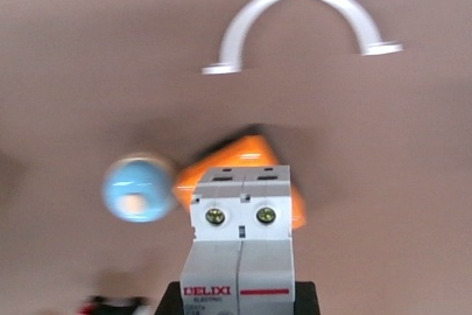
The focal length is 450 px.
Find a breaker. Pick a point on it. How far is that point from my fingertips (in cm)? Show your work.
Where the fingertips would meet: at (241, 305), depth ≈ 16.4 cm
Breaker: at (238, 273), depth ≈ 14.3 cm
Ahead = object depth - fingertip depth = 14.3 - 16.4 = -2.1 cm
Right of the fingertips ≈ 0.0 cm
Down from the fingertips ≈ -1.8 cm
Straight-line distance = sqrt(ahead^2 + right^2 + down^2) = sqrt((-2.1)^2 + 0.0^2 + (-1.8)^2) = 2.8 cm
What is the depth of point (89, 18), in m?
0.379
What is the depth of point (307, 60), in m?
0.384
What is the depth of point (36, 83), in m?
0.402
